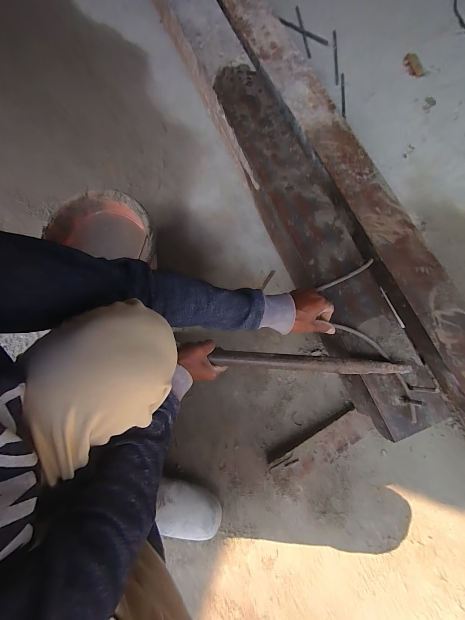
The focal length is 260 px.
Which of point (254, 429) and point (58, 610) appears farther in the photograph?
point (254, 429)

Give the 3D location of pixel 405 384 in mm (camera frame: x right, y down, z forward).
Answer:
(320, 137, 475)

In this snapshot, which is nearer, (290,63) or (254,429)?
(254,429)

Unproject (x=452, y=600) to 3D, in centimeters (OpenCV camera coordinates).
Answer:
(45.3, 59.9, 53.0)

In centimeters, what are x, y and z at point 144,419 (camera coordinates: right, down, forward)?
(-8.6, 10.7, 25.1)

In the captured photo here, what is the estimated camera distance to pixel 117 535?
257 millimetres

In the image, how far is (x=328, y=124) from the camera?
658 mm

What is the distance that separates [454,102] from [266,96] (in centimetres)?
61.5

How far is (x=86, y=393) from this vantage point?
0.713ft

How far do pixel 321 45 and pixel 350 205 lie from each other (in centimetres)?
60.7

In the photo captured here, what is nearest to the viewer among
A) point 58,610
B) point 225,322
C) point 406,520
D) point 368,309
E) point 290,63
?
point 58,610

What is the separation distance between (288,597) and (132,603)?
0.451 meters

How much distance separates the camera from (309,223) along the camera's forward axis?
548 millimetres

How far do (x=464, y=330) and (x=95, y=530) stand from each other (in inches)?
28.49

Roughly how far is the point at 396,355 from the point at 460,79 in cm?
93.6

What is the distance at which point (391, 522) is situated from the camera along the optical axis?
0.561 metres

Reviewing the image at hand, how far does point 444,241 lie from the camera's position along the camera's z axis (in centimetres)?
69.1

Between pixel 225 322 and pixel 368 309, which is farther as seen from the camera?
pixel 368 309

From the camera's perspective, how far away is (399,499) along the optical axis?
0.571m

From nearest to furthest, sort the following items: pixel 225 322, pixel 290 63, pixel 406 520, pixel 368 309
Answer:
pixel 225 322, pixel 368 309, pixel 406 520, pixel 290 63

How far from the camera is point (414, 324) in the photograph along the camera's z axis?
56.5cm

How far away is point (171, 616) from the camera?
261mm

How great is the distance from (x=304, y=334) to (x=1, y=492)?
575mm
